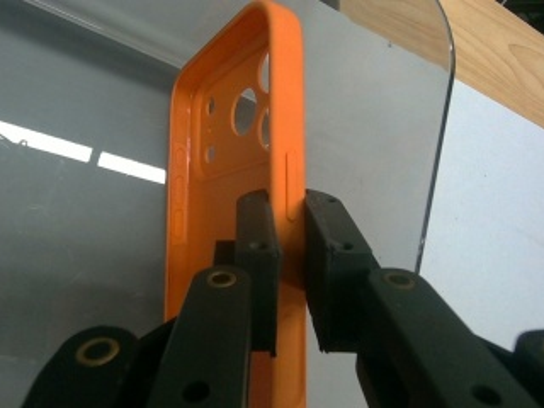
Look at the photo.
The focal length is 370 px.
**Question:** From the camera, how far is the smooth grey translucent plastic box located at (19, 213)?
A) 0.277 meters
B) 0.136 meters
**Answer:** B

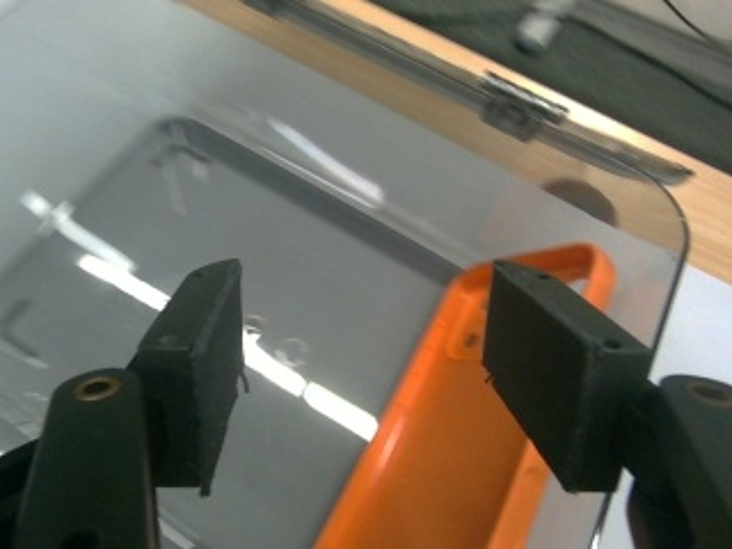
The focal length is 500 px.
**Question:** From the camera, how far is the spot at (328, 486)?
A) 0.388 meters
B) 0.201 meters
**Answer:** B

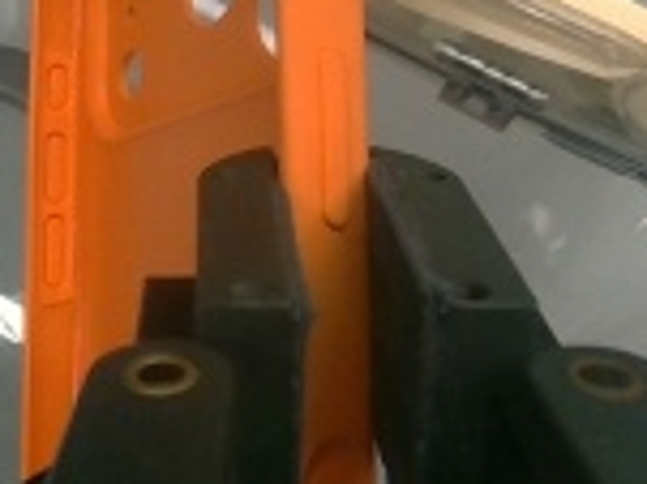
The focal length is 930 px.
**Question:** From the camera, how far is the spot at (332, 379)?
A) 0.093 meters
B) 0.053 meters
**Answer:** A

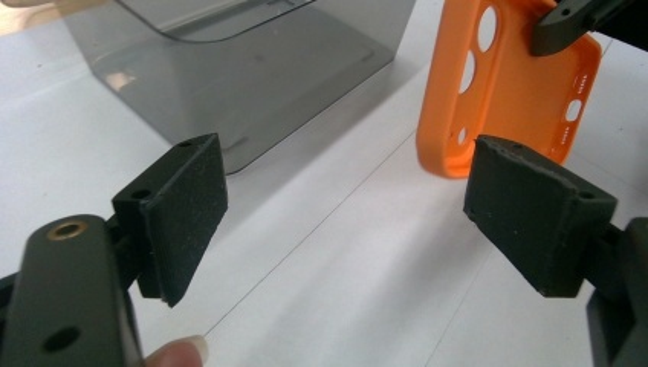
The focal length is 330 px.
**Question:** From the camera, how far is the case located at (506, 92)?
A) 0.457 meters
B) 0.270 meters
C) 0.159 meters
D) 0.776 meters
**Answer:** C

